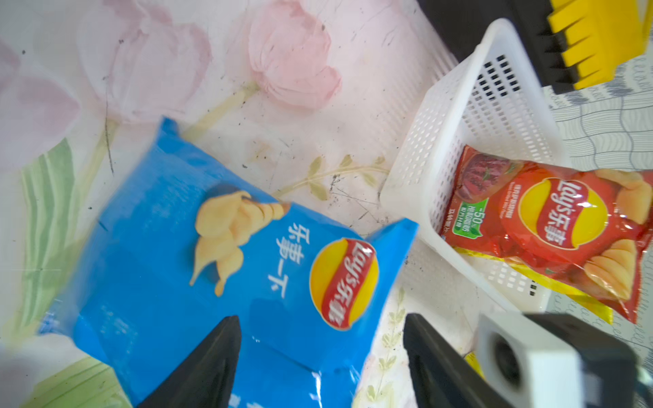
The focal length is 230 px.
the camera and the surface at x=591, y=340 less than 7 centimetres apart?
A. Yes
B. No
B.
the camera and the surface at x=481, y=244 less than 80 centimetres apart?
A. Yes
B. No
A.
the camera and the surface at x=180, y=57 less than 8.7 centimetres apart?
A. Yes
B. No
B.
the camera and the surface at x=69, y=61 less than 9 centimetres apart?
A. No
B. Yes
A.
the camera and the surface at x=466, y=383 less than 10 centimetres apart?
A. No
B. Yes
B.
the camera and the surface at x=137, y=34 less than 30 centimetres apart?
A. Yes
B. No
A.
